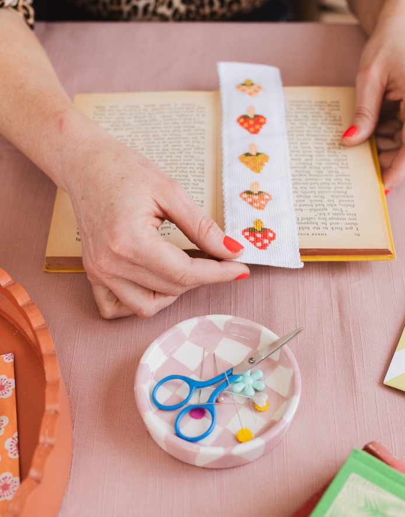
Q: How wide is the mint green flower pin @ (248, 383) where the fingers would close on it?
A: 2.2 centimetres
Q: How wide is the checkered ceramic dish where the fingers would close on it?
A: 10.4 centimetres
Q: Camera-wise, the book page @ (332, 174) or the scissors, which is closer?
A: The scissors
Q: how long is the scissors
A: 10.3 centimetres
